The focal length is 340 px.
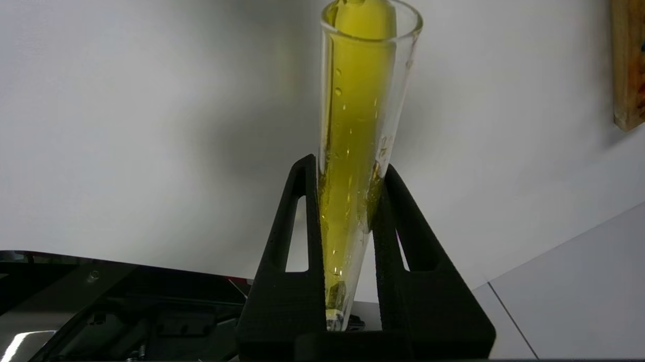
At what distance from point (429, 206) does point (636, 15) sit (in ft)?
0.672

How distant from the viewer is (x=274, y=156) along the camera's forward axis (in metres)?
0.221

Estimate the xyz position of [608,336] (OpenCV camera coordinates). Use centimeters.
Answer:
(48.4, 26.4, 58.6)

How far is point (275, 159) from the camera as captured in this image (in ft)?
0.734

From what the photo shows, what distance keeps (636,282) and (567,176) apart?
1.132ft

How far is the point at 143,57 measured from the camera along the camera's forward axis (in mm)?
148

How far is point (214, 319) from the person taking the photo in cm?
42.4

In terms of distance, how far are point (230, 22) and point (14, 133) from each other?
0.374 ft

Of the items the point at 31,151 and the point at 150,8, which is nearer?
the point at 150,8

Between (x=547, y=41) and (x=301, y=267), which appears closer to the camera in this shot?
(x=547, y=41)

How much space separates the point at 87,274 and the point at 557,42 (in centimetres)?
43.4

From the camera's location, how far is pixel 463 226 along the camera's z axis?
16.50 inches

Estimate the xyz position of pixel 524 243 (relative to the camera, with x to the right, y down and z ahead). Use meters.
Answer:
(0.336, 0.105, 0.573)

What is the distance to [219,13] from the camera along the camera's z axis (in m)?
0.145

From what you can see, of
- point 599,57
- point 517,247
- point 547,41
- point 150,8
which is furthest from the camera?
point 517,247

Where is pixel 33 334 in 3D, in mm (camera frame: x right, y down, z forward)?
(-242, 128, 277)

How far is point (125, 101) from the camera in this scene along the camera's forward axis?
160mm

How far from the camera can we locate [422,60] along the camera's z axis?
0.201 meters

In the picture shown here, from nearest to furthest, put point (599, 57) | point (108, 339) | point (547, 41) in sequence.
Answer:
point (547, 41)
point (599, 57)
point (108, 339)

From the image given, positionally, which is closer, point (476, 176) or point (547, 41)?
point (547, 41)

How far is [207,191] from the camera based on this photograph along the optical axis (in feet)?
0.739

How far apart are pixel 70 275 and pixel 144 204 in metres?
0.171

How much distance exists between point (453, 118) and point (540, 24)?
0.075 meters
